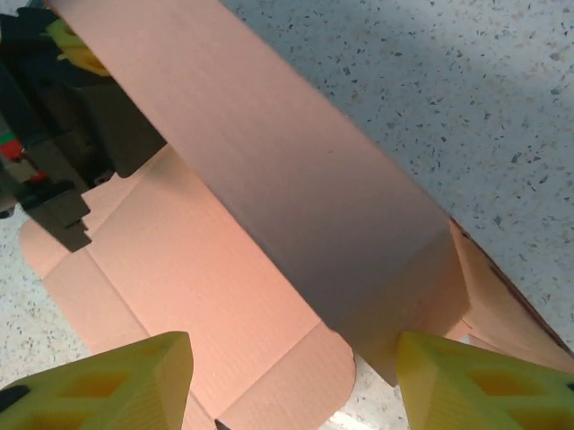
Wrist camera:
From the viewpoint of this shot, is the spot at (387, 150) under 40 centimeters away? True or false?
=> True
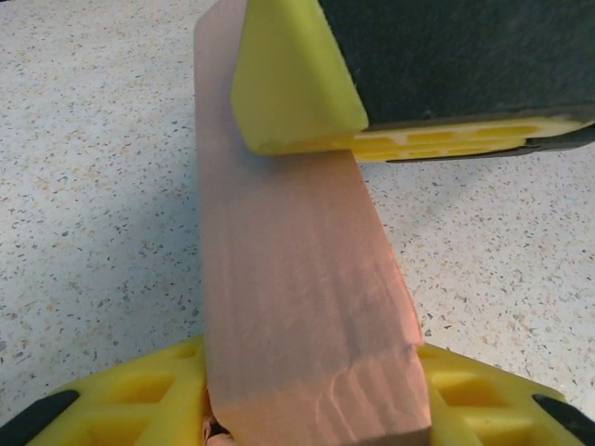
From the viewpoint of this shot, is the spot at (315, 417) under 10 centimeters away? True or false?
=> True
